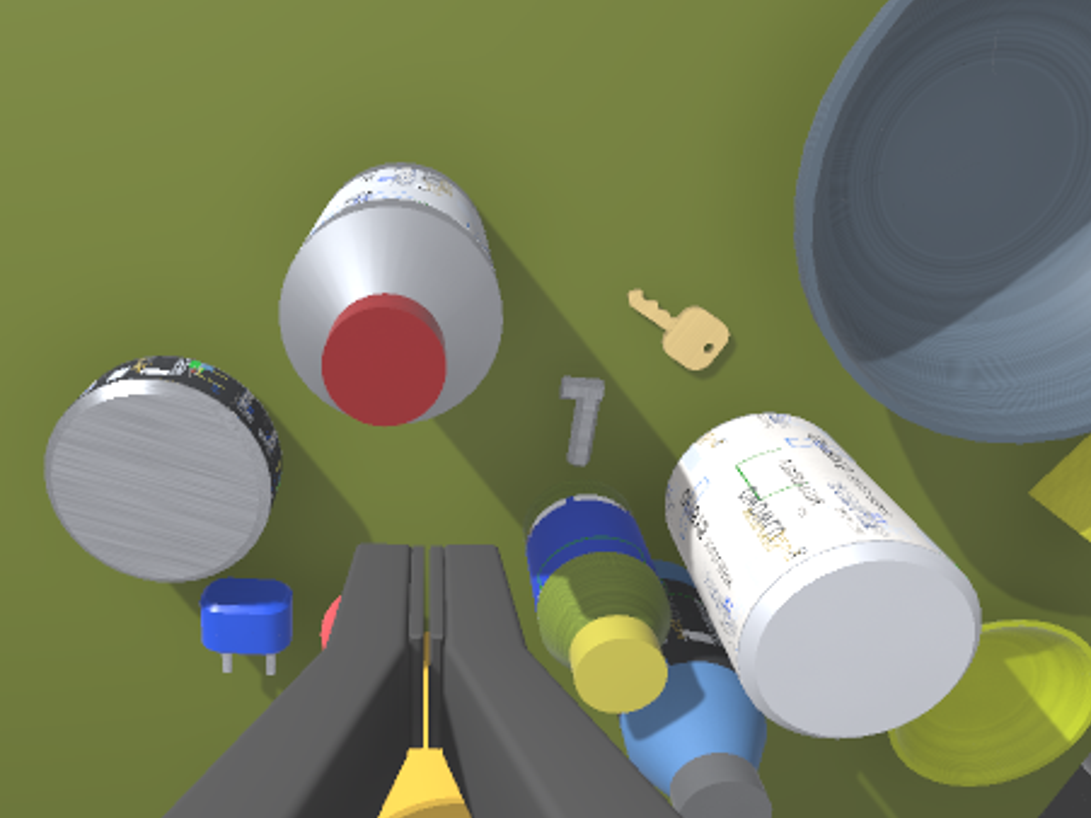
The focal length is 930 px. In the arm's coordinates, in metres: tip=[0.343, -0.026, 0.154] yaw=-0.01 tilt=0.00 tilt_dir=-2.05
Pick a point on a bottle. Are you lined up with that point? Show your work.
Bottle: at (393, 298)
Going straight down, the gripper lands at: (429, 377)
Gap right in the picture ≈ -0.009 m
Gap up in the picture ≈ 0.017 m
Picture right, in the arm's axes = (cos(yaw), sin(yaw)) = (cos(-0.01), sin(-0.01)) = (1.000, -0.010)
Picture up, in the arm's axes = (-sin(yaw), cos(yaw)) = (0.010, 1.000)
Move = gap right × picture right + gap up × picture up = -0.009 × (1.000, -0.010) + 0.017 × (0.010, 1.000) = (-0.009, 0.017) m
Target = tip + move = (0.343, -0.026) + (-0.009, 0.017) = (0.334, -0.009) m
Length of the move = √((-0.009)² + 0.017²) = 0.019 m
Lined up (within 0.02 m)? 0.019 < 0.02, so yes
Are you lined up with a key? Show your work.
Key: at (685, 332)
Going straight down, the gripper lands at: (429, 377)
Gap right in the picture ≈ 0.097 m
Gap up in the picture ≈ -0.026 m (as if seen from straight overhead; perspective puts the point's pixel above the landing spot)
Picture right, in the arm's axes = (cos(yaw), sin(yaw)) = (cos(-0.01), sin(-0.01)) = (1.000, -0.010)
Picture up, in the arm's axes = (-sin(yaw), cos(yaw)) = (0.010, 1.000)
Move = gap right × picture right + gap up × picture up = 0.097 × (1.000, -0.010) + (-0.026) × (0.010, 1.000) = (0.097, -0.027) m
Target = tip + move = (0.343, -0.026) + (0.097, -0.027) = (0.440, -0.053) m
Length of the move = √(0.097² + (-0.027)²) = 0.101 m
Lined up (within 0.02 m)? 0.101 ≥ 0.02, so no
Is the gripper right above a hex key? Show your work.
Hex key: at (581, 415)
Going straight down, the gripper lands at: (429, 377)
Gap right in the picture ≈ 0.060 m
Gap up in the picture ≈ -0.058 m
Picture right, in the arm's axes = (cos(yaw), sin(yaw)) = (cos(-0.01), sin(-0.01)) = (1.000, -0.010)
Picture up, in the arm's axes = (-sin(yaw), cos(yaw)) = (0.010, 1.000)
Move = gap right × picture right + gap up × picture up = 0.060 × (1.000, -0.010) + (-0.058) × (0.010, 1.000) = (0.059, -0.059) m
Target = tip + move = (0.343, -0.026) + (0.059, -0.059) = (0.402, -0.085) m
Length of the move = √(0.059² + (-0.059)²) = 0.083 m
Lined up (within 0.02 m)? 0.083 ≥ 0.02, so no
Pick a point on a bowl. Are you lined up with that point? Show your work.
Bowl: at (1019, 175)
Going straight down, the gripper lands at: (429, 377)
Gap right in the picture ≈ 0.207 m
Gap up in the picture ≈ 0.033 m
Picture right, in the arm's axes = (cos(yaw), sin(yaw)) = (cos(-0.01), sin(-0.01)) = (1.000, -0.010)
Picture up, in the arm's axes = (-sin(yaw), cos(yaw)) = (0.010, 1.000)
Move = gap right × picture right + gap up × picture up = 0.207 × (1.000, -0.010) + 0.033 × (0.010, 1.000) = (0.207, 0.031) m
Target = tip + move = (0.343, -0.026) + (0.207, 0.031) = (0.550, 0.005) m
Length of the move = √(0.207² + 0.031²) = 0.209 m
Lined up (within 0.02 m)? 0.209 ≥ 0.02, so no
